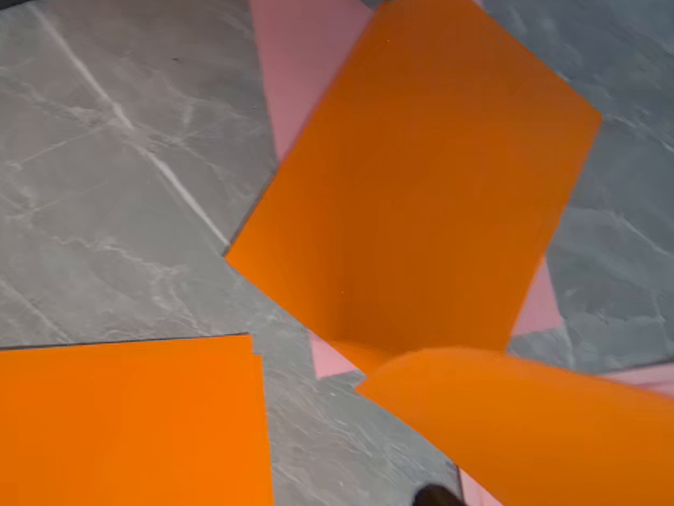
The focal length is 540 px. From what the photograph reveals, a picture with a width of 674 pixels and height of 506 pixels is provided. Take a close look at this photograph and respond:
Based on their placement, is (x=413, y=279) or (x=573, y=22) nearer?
(x=413, y=279)

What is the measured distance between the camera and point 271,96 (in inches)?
15.36

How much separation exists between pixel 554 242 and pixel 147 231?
12.84 inches

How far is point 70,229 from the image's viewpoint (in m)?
0.31

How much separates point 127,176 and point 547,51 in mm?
379

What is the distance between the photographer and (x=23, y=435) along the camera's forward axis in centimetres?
28.1

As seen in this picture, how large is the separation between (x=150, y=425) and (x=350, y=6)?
12.75 inches

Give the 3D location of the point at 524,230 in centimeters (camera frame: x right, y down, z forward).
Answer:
(13.4, -1.8, 48.9)

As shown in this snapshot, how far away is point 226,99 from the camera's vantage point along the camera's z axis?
0.37 meters

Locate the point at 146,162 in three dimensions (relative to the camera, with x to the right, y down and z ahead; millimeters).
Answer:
(-123, -55, 336)

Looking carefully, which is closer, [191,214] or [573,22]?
[191,214]

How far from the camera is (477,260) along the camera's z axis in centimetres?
46.2

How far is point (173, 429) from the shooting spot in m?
0.33

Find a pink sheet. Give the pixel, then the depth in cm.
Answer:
[295,55], 40.4 cm

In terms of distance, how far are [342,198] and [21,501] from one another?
278mm

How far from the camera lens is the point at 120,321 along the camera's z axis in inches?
12.48

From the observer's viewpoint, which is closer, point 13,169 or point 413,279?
point 13,169

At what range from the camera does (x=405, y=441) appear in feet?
1.35
